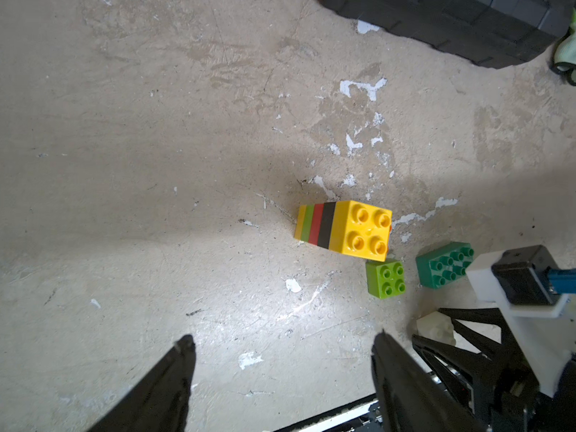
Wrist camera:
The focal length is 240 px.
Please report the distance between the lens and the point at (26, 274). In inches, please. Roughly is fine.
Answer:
Approx. 7 in.
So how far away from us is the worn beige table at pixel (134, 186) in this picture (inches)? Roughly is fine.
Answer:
Approx. 8 in.
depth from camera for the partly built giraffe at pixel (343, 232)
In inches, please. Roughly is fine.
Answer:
Approx. 6 in.
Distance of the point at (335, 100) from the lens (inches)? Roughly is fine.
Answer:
Approx. 10 in.
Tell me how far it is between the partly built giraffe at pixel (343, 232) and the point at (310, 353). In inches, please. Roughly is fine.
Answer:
Approx. 6 in.
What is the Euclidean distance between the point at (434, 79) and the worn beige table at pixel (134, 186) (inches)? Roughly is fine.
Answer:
Approx. 14 in.
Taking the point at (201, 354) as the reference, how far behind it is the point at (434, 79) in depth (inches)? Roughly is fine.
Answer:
Approx. 3 in.
